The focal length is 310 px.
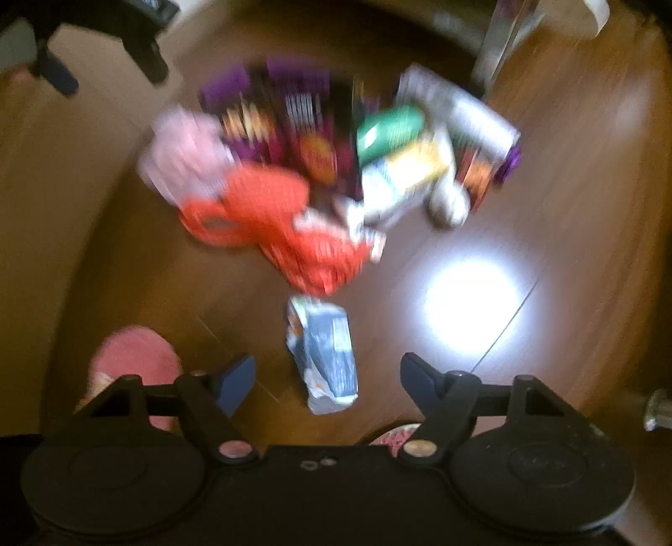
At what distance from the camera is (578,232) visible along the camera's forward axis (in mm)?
343

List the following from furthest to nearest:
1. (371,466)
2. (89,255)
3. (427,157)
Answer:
1. (89,255)
2. (427,157)
3. (371,466)

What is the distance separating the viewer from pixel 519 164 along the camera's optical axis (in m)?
0.356

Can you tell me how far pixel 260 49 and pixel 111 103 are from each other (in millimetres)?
260

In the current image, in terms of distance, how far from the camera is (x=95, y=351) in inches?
14.66

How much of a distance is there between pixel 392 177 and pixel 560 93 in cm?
41.7

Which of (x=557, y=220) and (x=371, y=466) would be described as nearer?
(x=371, y=466)

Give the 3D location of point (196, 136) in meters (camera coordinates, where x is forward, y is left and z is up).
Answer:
(0.292, 0.148, 0.165)

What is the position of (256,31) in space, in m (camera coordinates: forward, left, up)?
(0.410, 0.135, 0.459)

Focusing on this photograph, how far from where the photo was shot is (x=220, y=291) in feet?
1.200

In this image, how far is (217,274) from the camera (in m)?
0.368

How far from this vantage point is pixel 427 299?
0.350 metres

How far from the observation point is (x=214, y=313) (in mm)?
363

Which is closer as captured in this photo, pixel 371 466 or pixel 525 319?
pixel 371 466

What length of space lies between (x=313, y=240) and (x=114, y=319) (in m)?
0.317

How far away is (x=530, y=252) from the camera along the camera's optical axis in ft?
1.137

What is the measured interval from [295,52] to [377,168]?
28.2 centimetres

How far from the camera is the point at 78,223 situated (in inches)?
14.14

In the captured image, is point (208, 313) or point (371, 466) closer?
point (371, 466)

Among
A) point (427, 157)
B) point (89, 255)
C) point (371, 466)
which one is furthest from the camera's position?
point (89, 255)

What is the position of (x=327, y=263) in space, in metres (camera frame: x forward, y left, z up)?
(0.330, 0.004, 0.023)

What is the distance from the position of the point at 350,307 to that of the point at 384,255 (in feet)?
0.237

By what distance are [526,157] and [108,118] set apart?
1.950ft
